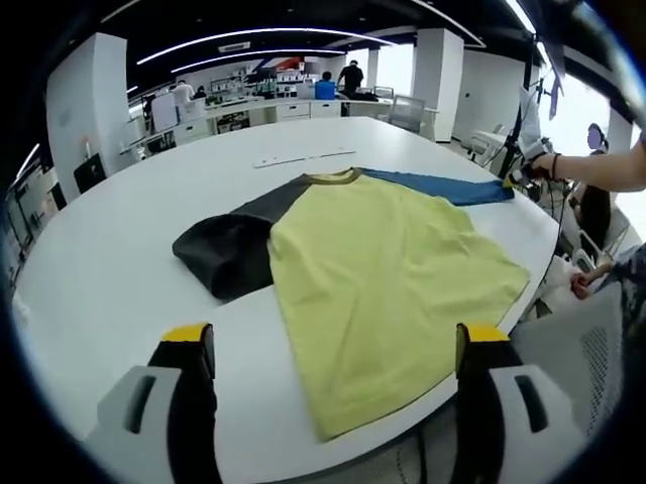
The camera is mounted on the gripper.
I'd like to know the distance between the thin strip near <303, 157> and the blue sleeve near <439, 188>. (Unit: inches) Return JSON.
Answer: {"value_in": 14.3}
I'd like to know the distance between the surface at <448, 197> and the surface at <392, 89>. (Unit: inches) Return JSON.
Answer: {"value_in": 190.7}
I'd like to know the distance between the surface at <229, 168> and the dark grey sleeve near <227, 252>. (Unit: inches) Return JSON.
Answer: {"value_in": 14.2}
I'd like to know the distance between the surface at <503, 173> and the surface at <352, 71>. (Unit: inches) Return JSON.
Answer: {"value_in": 181.8}
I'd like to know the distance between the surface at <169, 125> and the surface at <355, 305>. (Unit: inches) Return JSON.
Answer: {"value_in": 96.9}
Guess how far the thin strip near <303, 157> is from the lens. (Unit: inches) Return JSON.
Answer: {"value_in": 21.8}
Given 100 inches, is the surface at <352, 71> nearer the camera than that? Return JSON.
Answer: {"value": false}
